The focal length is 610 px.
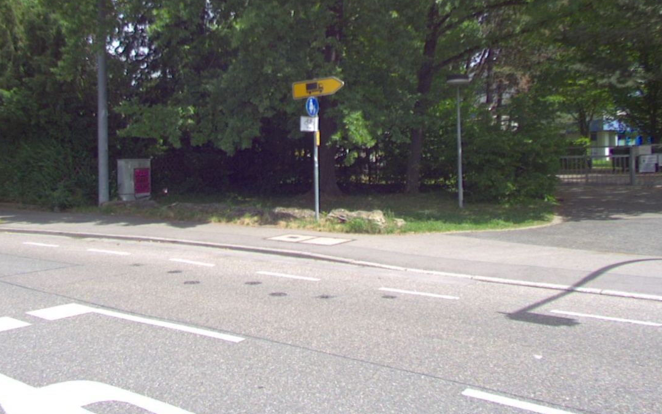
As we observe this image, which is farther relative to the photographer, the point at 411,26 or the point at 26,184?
the point at 26,184

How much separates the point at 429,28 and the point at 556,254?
10.9 m

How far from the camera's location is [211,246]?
445 inches

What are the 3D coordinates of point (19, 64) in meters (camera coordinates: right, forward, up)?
(-9.55, 17.64, 4.22)

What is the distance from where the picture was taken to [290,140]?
2049 centimetres

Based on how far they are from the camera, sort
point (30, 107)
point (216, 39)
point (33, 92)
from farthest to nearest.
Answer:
point (216, 39) > point (33, 92) > point (30, 107)

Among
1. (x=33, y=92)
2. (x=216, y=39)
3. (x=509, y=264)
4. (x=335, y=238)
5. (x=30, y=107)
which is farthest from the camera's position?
(x=216, y=39)

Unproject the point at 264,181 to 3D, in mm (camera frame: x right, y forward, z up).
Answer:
(-2370, 21463, 871)

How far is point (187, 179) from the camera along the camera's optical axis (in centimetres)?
2082

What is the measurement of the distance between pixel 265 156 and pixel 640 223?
13.0 metres

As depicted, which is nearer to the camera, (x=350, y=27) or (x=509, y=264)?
(x=509, y=264)

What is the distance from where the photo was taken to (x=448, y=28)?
62.5 feet

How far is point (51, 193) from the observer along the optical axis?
700 inches

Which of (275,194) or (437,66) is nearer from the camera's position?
(437,66)

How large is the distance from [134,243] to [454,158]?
36.0 ft

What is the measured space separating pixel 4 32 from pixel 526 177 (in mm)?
16623

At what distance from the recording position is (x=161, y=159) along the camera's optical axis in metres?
20.4

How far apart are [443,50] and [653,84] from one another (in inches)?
964

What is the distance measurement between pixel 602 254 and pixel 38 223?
12.8 m

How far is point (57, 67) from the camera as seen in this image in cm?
1507

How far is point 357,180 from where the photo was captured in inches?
877

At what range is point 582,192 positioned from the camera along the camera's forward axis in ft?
73.8

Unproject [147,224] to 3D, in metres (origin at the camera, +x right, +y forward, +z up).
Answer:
(-4.46, 14.58, -0.44)
